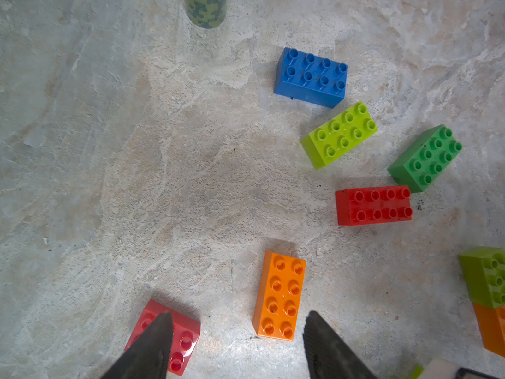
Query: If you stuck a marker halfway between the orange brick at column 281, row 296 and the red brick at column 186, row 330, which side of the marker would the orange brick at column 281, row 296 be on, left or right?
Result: right
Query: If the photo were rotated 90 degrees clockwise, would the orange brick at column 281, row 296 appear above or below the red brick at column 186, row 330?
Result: below
